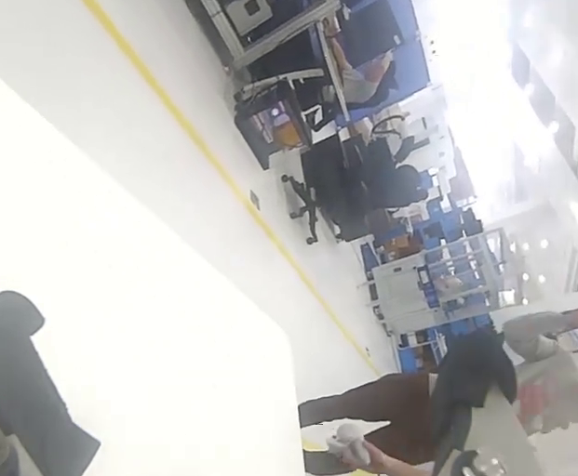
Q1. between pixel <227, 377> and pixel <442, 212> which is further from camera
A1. pixel <442, 212>

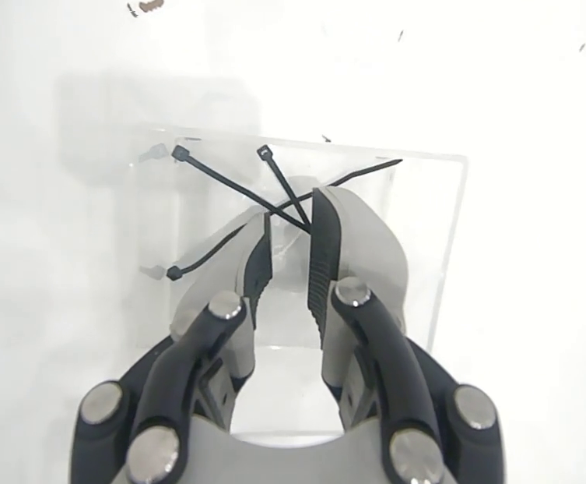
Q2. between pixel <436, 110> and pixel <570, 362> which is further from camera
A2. pixel <570, 362>

